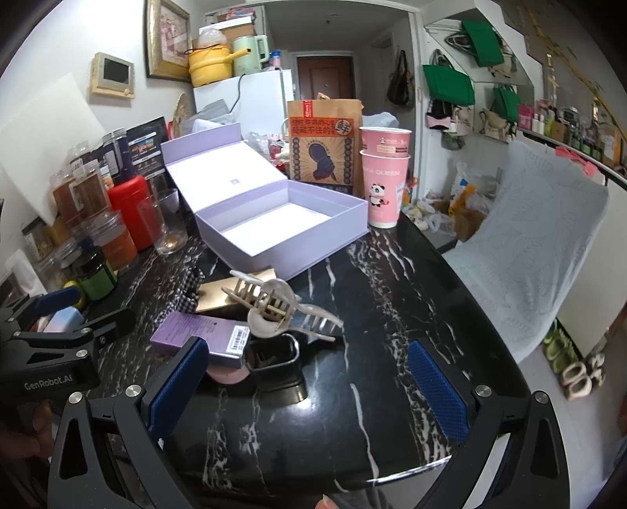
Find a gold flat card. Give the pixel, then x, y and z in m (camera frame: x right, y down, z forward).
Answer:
(212, 297), at (-0.106, 0.033, 0.249)

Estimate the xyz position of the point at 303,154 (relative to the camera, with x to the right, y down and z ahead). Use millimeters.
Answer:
(-11, -239, 473)

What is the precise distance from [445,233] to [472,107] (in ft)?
4.102

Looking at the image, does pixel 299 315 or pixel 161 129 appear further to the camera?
pixel 161 129

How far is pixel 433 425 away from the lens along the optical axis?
0.497 ft

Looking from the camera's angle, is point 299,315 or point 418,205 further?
point 418,205

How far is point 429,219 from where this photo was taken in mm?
1858

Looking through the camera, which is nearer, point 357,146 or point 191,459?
point 191,459

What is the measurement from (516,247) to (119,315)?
891mm

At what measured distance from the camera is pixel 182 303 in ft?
0.713

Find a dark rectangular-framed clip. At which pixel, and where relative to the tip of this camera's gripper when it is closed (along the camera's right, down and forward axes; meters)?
(272,352), offset (-0.034, 0.042, 0.082)

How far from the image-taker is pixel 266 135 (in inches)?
36.91

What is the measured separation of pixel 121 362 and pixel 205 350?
0.740ft

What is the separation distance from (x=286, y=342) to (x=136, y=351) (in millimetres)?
201

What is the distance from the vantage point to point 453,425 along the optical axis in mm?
58

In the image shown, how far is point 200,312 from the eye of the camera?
23.7cm

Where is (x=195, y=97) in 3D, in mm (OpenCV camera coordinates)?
(-577, -867, 907)

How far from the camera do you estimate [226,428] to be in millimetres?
166

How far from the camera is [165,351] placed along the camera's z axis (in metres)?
0.181
